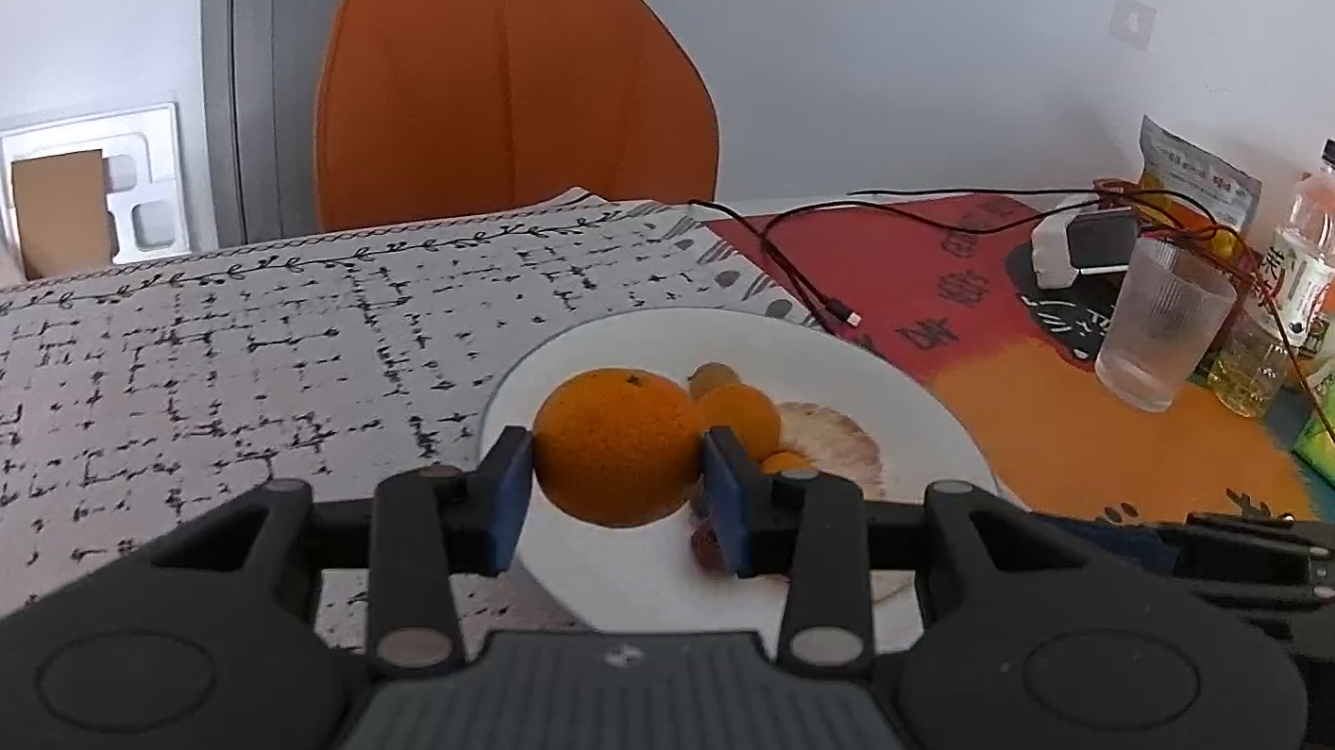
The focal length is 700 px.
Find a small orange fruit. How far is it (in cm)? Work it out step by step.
Position in the image: (616, 435)
Endpoints: (617, 369), (617, 526)
Size in the image = 526 - 369 = 157 px
Real size ≈ 3.2 cm
Depth = focal length · real size / size in the image = 700 · 3.2 / 157 = 14.3 cm
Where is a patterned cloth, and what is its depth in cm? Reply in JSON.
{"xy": [49, 426], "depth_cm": 24.1}
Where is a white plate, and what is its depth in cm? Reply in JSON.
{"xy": [636, 579], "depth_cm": 23.3}
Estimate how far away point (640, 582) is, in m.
0.23
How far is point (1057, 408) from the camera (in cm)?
37.9
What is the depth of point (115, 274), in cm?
36.2
